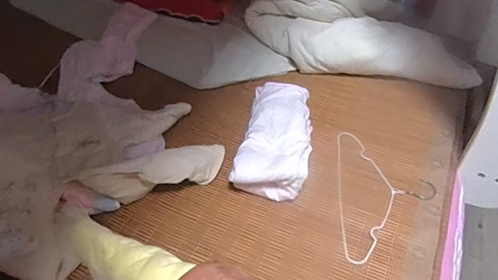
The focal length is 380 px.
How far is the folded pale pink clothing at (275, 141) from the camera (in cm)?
77.4
